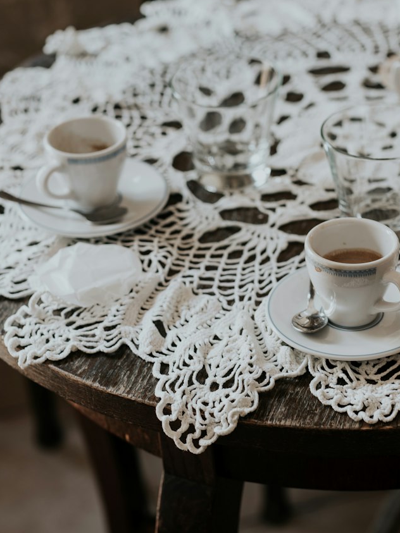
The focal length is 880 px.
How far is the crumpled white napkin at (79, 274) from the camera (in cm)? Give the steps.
Edge pixels: (33, 274), (141, 274)
Real size: about 9.4 cm
Size in the image = 141 - 33 = 108 px
Distance from the camera = focal length * real size / size in the image = 880 * 9.4 / 108 = 76.6 cm
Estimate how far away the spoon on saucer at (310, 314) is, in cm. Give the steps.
Edge pixels: (313, 285), (294, 327)
Real size: about 3.7 cm
Size in the image = sqrt((313 - 294)^2 + (327 - 285)^2) = 46 px
Distance from the camera = focal length * real size / size in the image = 880 * 3.7 / 46 = 70.8 cm
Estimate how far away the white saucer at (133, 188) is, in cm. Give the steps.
Edge pixels: (22, 214), (167, 185)
Real size: about 14.8 cm
Size in the image = sqrt((167 - 22)^2 + (214 - 185)^2) = 148 px
Distance from the camera = focal length * real size / size in the image = 880 * 14.8 / 148 = 88.0 cm
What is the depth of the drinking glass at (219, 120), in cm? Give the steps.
Edge pixels: (226, 50), (225, 191)
Real size: about 14.9 cm
Size in the image = sqrt((226 - 225)^2 + (191 - 50)^2) = 141 px
Distance from the camera = focal length * real size / size in the image = 880 * 14.9 / 141 = 93.0 cm
